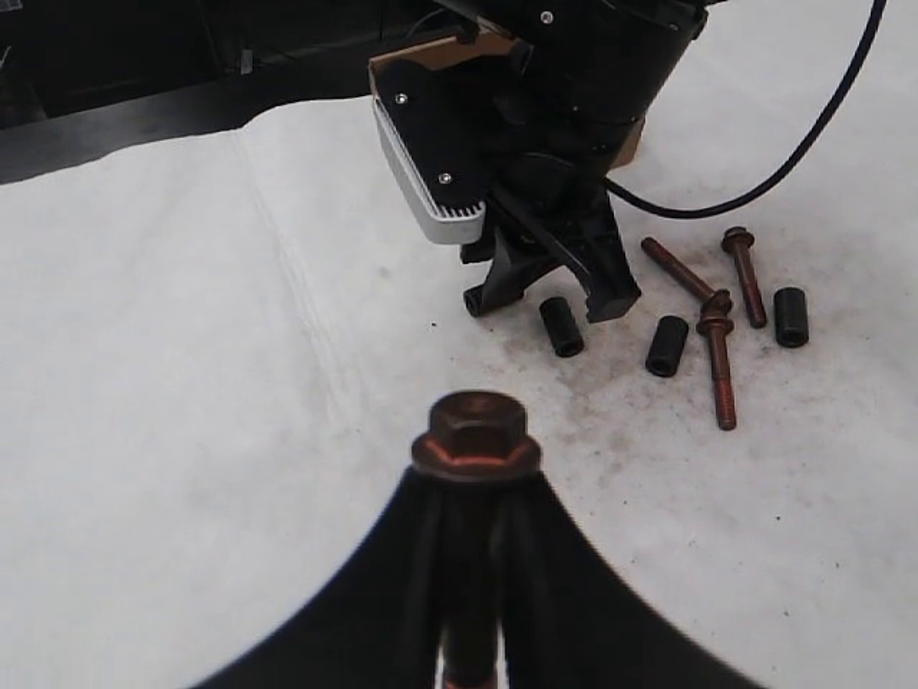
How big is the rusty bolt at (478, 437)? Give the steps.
Physical size ~ 1.7 cm
Opposite edges: (420, 437), (528, 437)
Apparent size = 528 - 420 = 108 px
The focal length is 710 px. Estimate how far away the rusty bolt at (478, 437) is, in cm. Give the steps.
Depth = focal length * physical size / apparent size = 710 * 1.7 / 108 = 11.2 cm
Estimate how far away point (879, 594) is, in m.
0.33
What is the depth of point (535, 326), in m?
0.42
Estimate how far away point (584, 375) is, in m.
0.40
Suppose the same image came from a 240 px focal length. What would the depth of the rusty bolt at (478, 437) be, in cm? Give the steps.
Depth = focal length * physical size / apparent size = 240 * 1.7 / 108 = 3.8 cm
